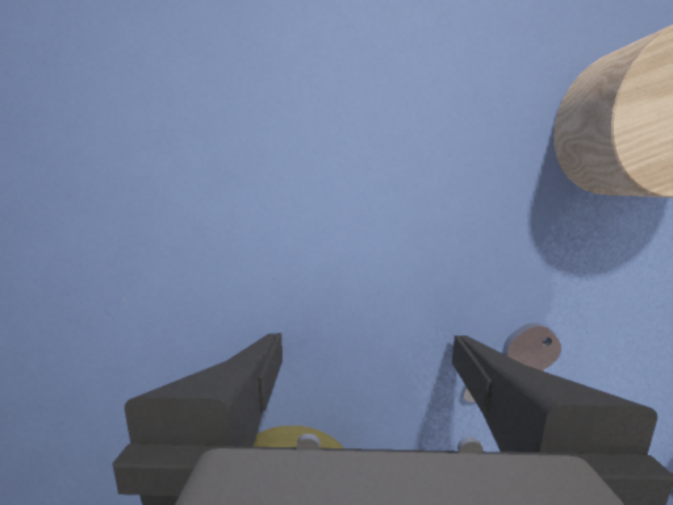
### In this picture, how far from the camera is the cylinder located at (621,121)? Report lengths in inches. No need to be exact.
3

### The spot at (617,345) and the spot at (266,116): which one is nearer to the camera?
spot at (266,116)

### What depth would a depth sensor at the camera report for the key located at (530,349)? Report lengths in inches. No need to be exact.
5

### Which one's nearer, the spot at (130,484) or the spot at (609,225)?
spot at (130,484)

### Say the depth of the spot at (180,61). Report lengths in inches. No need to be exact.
4

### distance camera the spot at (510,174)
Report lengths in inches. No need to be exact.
4

